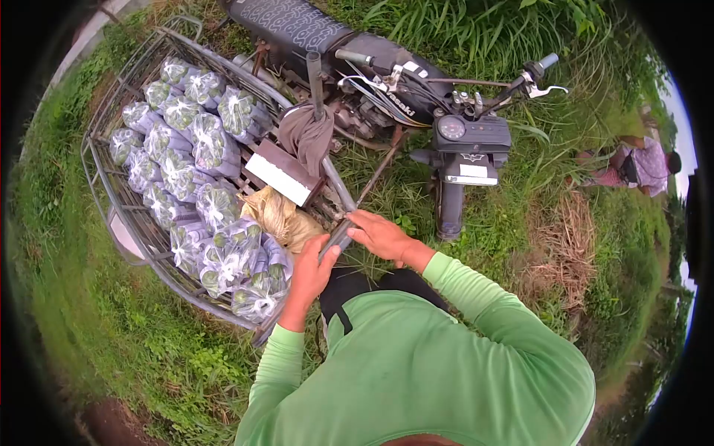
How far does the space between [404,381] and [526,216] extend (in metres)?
1.841

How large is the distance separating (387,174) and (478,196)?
27.01 inches

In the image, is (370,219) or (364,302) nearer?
(370,219)

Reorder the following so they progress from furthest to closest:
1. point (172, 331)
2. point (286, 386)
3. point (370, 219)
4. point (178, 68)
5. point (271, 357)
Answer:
point (172, 331) → point (178, 68) → point (370, 219) → point (271, 357) → point (286, 386)

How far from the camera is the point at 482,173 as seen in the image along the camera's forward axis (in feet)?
1.985

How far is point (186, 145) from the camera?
2.919ft

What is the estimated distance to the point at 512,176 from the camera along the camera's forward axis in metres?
1.349

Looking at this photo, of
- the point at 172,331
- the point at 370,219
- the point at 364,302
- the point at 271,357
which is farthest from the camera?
the point at 172,331

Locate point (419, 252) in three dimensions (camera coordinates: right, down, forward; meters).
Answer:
(0.126, 0.051, 0.446)

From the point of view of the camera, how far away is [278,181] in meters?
0.859

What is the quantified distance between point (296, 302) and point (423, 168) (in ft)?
3.020

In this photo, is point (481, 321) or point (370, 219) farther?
point (370, 219)

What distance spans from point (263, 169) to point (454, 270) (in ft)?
2.595

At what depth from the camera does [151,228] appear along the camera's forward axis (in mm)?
752

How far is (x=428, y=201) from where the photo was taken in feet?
3.919

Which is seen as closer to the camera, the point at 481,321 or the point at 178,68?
the point at 481,321

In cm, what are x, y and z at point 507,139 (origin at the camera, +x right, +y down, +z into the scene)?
(41.7, -24.4, 49.8)

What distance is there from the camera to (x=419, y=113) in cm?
64.9

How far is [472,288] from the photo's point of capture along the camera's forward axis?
1.218 feet

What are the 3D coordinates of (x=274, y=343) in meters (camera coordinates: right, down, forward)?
(-0.162, 0.229, 0.391)

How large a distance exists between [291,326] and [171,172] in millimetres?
851

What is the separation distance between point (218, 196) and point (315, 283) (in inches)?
26.05

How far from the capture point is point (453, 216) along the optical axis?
0.923 metres
